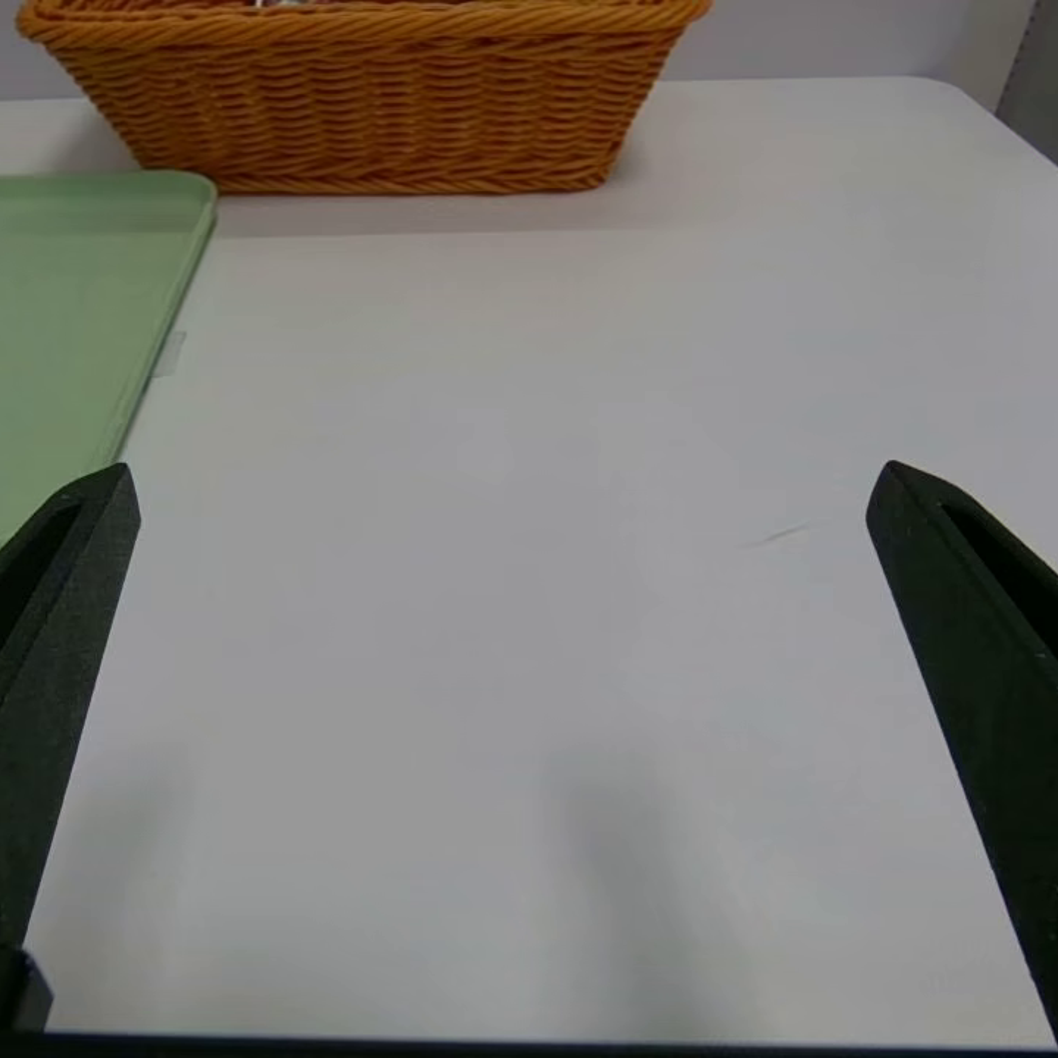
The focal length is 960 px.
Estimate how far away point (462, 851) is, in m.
0.201
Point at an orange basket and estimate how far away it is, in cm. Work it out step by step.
Position in the image: (322, 97)
Edge pixels: (90, 96), (644, 96)
Span in pixels = 644 − 90 = 554 px
Physical span ≈ 24.5 cm
Distance from the camera = focal length × physical span / span in pixels = 960 × 24.5 / 554 = 42.5 cm
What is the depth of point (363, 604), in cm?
25.6
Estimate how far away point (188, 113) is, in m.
0.422
